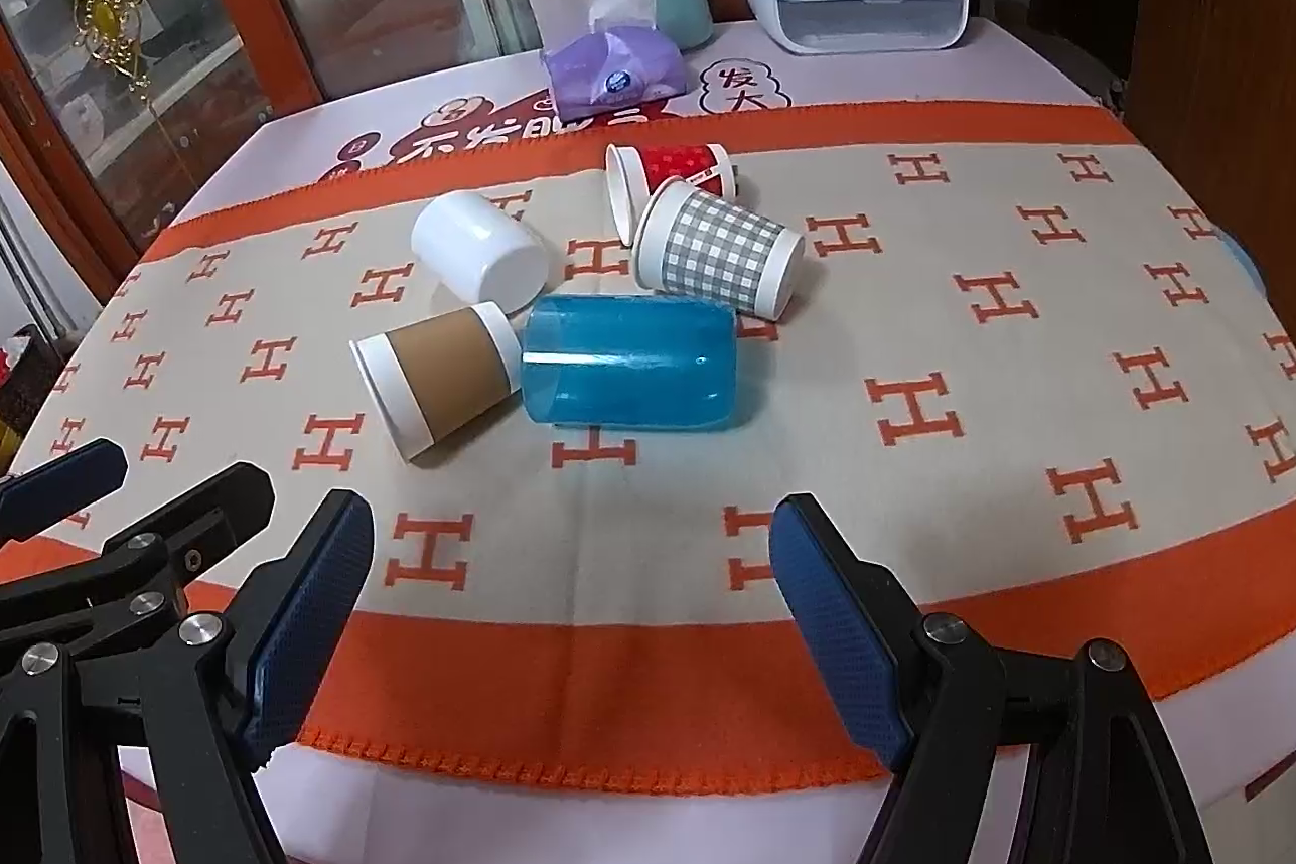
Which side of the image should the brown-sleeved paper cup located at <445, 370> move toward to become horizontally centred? Right.
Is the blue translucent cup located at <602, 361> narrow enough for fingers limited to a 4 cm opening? No.
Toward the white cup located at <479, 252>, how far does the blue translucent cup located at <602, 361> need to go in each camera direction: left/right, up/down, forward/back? 7.4 cm left / 6.8 cm up / 9.0 cm forward.
